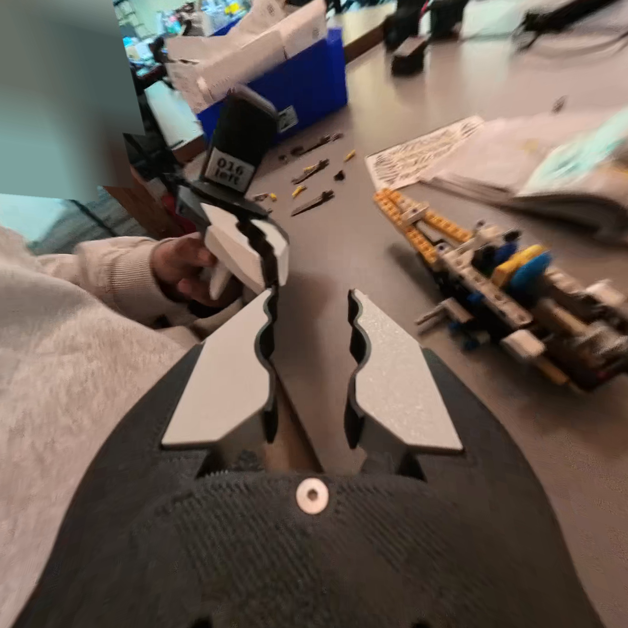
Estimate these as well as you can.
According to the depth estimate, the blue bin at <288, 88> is 0.457 metres from the camera.
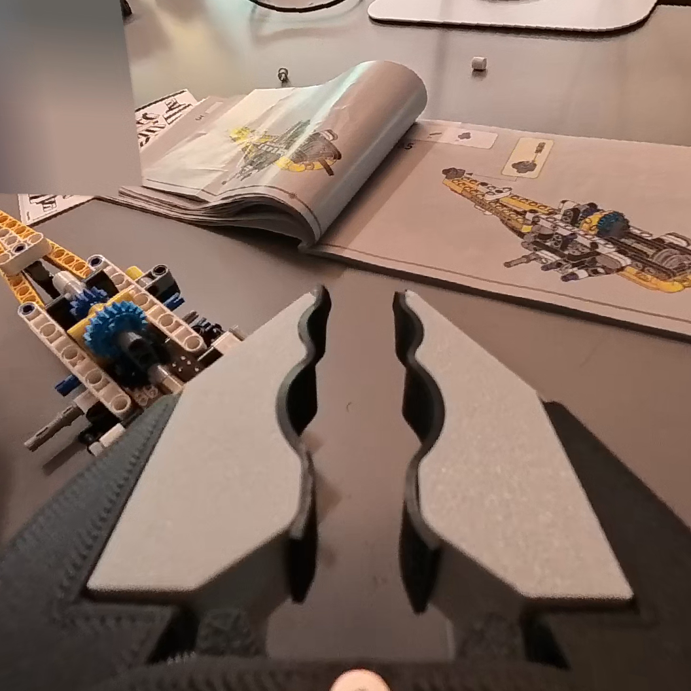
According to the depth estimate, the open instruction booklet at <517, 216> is 0.256 metres from the camera.
